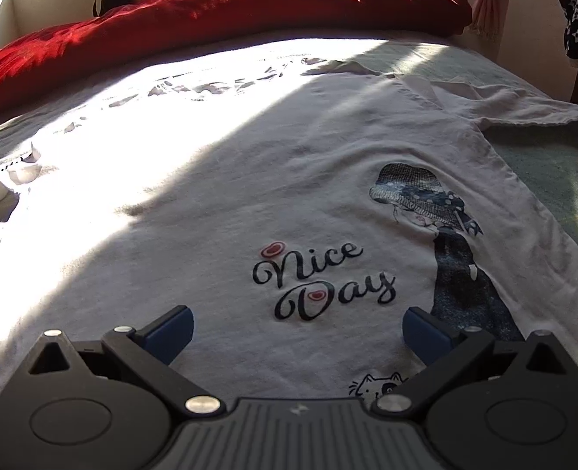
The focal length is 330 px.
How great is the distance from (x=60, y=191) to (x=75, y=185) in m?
0.016

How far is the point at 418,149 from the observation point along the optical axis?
25.4 cm

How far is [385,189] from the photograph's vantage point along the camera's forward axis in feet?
0.726

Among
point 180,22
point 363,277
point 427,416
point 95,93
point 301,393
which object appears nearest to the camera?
point 427,416

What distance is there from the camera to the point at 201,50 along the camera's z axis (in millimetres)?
536

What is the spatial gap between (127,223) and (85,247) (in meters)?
0.036

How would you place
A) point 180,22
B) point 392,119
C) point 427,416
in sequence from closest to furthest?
1. point 427,416
2. point 392,119
3. point 180,22

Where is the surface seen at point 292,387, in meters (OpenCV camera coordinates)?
(0.001, 0.069, 0.136)

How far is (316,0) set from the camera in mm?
570

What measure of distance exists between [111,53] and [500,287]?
28.72 inches

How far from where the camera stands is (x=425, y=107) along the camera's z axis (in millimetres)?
311

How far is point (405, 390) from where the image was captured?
0.063 m

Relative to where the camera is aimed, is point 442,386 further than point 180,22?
No

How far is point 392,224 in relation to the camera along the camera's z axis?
7.79 inches

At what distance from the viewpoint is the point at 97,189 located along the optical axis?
0.785 ft

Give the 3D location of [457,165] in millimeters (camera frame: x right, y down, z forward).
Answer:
(142, -59, 245)

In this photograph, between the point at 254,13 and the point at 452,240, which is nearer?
the point at 452,240

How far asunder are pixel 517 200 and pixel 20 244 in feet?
1.333

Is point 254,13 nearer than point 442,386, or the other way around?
point 442,386

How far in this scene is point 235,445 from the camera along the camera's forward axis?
1.90 inches

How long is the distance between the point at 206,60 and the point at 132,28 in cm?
23.3

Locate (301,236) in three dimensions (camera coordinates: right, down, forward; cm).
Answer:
(0.8, 0.1, 19.7)

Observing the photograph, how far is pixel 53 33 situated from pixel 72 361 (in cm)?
115.1
